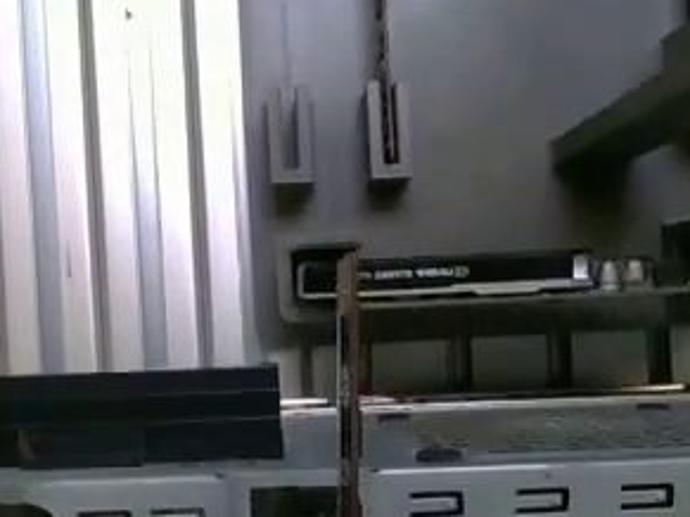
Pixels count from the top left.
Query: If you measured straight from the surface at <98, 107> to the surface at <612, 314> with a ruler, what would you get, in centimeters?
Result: 21.4
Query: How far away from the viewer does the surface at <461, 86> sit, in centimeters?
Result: 36.7
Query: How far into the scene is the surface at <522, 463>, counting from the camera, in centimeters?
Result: 19.5
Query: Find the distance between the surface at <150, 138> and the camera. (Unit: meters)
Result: 0.362
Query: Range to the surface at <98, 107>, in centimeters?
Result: 36.2
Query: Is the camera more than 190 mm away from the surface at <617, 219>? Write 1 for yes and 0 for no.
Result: 1
